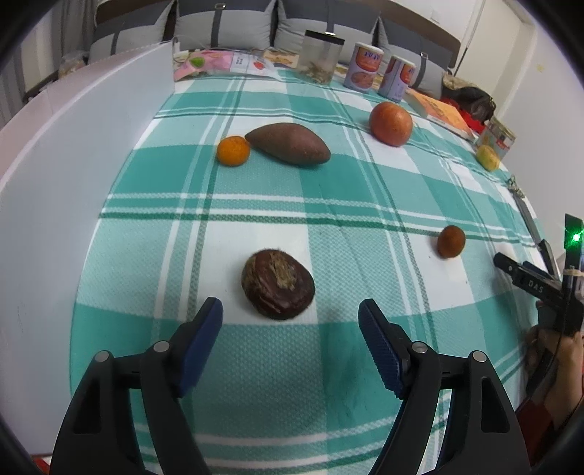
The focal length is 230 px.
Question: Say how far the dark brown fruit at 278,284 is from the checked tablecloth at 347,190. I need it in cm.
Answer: 12.5cm

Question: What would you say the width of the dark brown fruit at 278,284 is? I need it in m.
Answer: 0.043m

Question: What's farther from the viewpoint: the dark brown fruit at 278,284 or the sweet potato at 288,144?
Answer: the sweet potato

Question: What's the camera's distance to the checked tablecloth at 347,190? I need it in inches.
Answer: 8.0in

